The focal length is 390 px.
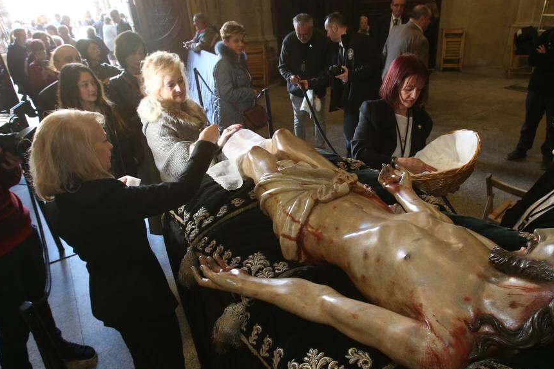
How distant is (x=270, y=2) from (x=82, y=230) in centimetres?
882

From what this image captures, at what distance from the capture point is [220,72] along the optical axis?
3.94 m

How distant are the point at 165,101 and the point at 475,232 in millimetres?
2001

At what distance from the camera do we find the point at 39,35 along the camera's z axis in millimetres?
7177

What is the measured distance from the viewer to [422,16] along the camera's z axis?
5.31 metres

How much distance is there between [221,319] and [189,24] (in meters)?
4.69

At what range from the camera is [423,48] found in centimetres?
499

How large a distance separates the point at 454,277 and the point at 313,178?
33.4 inches

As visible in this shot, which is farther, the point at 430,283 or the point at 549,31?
the point at 549,31

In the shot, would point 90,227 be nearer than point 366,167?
Yes

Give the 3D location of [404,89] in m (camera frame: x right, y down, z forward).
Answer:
(0.82, -0.61, 2.52)

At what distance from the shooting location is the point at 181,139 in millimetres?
2537

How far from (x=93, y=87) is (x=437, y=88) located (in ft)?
22.8

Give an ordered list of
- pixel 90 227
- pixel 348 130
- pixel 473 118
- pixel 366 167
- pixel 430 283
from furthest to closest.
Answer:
pixel 473 118, pixel 348 130, pixel 366 167, pixel 90 227, pixel 430 283

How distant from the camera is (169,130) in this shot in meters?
2.52

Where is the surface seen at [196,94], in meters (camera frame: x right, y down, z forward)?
(-1.05, -1.17, 5.26)

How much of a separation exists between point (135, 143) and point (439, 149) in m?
2.34

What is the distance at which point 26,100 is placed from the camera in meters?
5.08

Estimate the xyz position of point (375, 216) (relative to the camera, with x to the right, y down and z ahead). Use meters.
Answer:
(0.42, 0.14, 1.64)

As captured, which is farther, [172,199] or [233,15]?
[233,15]

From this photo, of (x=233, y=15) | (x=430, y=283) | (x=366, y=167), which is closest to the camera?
(x=430, y=283)

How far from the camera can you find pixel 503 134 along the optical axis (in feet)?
18.0

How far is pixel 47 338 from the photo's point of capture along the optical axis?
1.73 m
